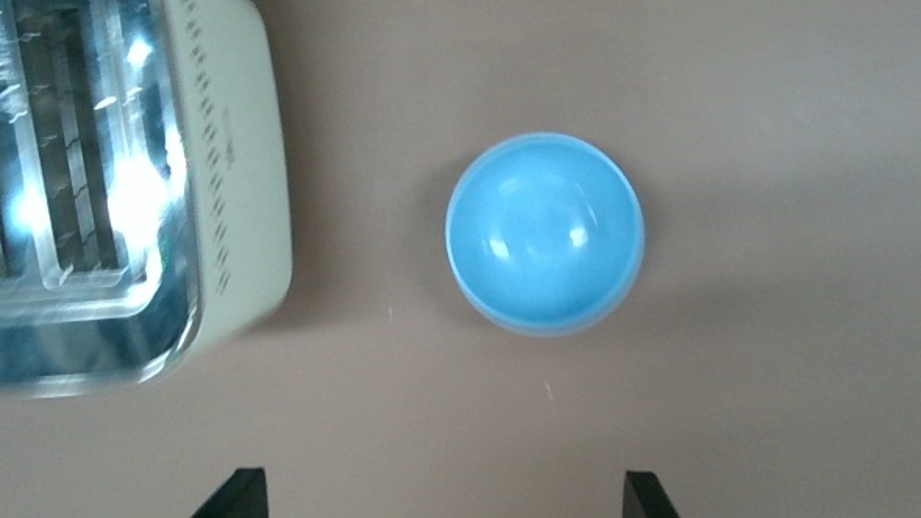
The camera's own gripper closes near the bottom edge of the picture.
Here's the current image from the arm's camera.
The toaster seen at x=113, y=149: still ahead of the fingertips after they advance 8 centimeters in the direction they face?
Yes

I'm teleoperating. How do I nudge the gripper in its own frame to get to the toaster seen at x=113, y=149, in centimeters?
Left by 17.2 centimeters, up by 11.4 centimeters and forward by 14.2 centimeters

